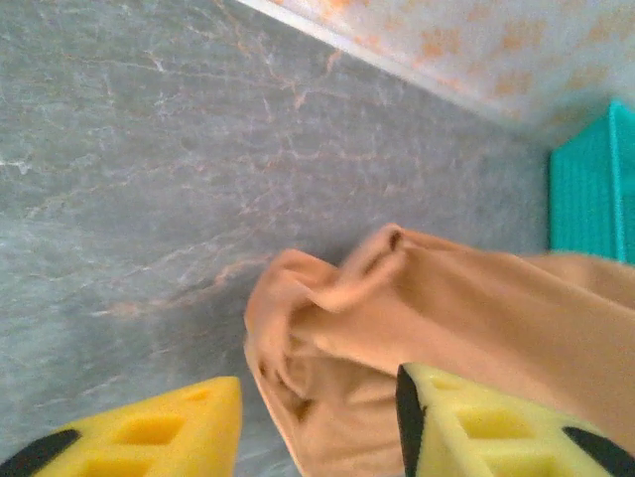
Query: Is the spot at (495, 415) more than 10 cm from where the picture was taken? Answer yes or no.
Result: no
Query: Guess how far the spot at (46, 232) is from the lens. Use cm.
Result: 27.5 cm
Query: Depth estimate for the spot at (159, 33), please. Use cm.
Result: 34.1 cm
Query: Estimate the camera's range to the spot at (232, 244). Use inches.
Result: 13.5 in
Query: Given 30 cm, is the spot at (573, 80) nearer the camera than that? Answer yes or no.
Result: no
